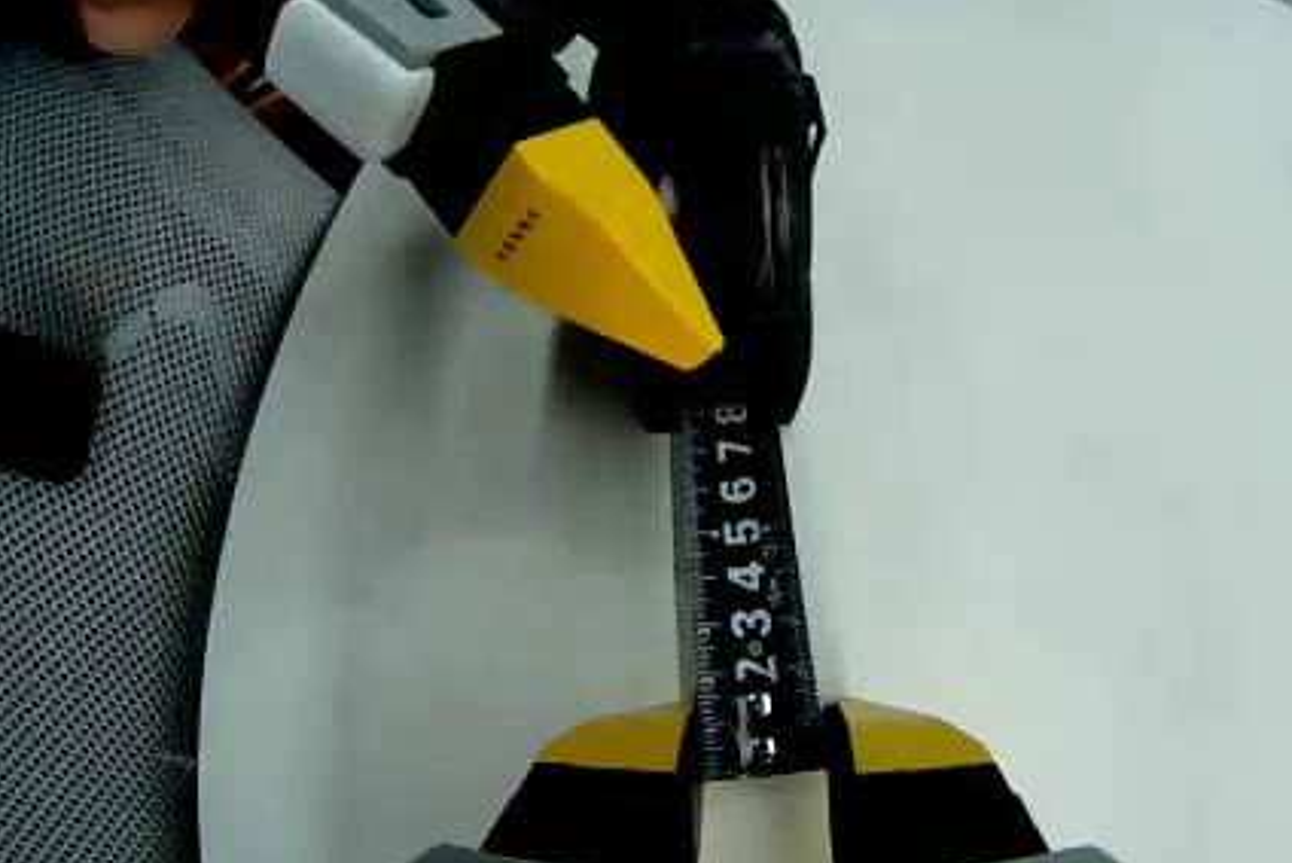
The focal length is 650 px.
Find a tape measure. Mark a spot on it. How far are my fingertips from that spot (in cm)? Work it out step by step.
Where the fingertips would meet: pixel (763, 697), depth ≈ 12.5 cm
Tape measure: pixel (745, 626), depth ≈ 11.6 cm
Ahead = object depth − fingertip depth = 11.6 − 12.5 = -0.9 cm
Right of the fingertips ≈ -0.4 cm
Down from the fingertips ≈ -2.0 cm
Distance = √(ahead² + right² + down²) = √((-0.9)² + (-0.4)² + (-2.0)²) = 2.2 cm
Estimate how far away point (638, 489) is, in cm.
15.6
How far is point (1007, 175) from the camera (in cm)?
21.1
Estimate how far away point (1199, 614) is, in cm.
12.8
